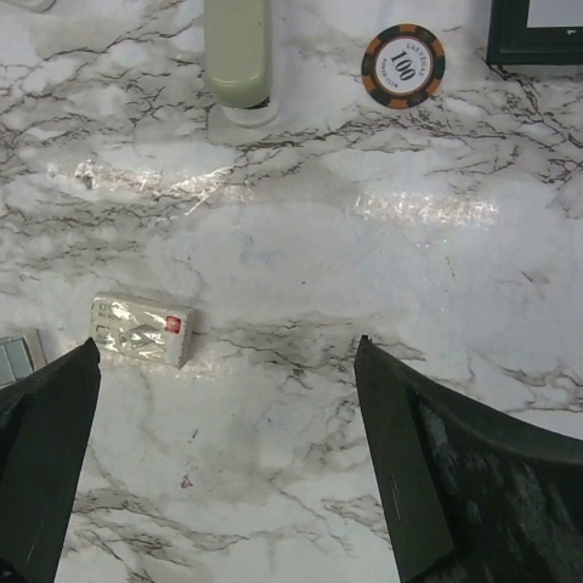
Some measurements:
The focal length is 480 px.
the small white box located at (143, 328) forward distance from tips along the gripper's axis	7.0 cm
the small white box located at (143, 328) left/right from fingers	left by 4.8 cm
